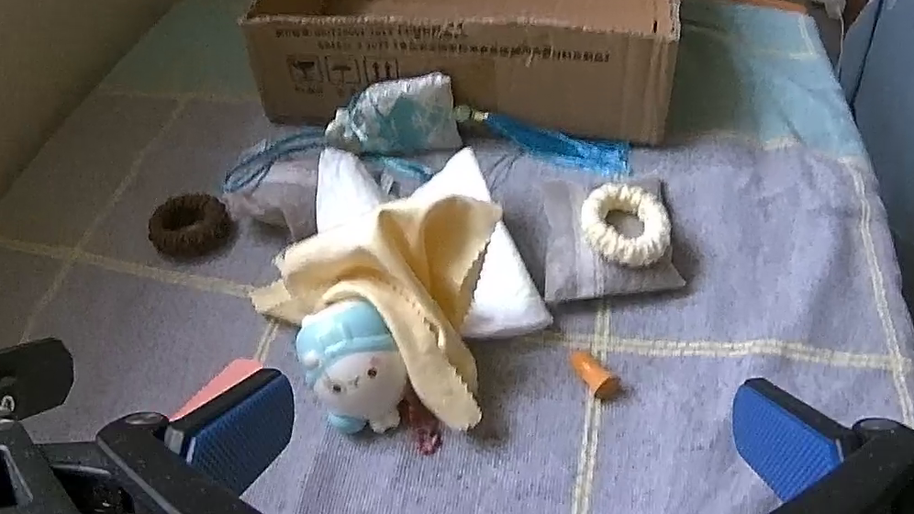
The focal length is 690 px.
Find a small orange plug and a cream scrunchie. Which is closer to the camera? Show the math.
Small orange plug: pixel (596, 375), depth ≈ 28.3 cm
Cream scrunchie: pixel (624, 224), depth ≈ 33.3 cm
Compare the depths: 28.3 < 33.3
Answer: small orange plug
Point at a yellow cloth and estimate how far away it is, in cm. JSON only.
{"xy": [393, 273], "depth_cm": 25.6}
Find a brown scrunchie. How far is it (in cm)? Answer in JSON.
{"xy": [191, 224], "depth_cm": 35.9}
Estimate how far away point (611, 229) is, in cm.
31.4
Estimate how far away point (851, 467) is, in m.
0.075
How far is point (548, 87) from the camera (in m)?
0.377
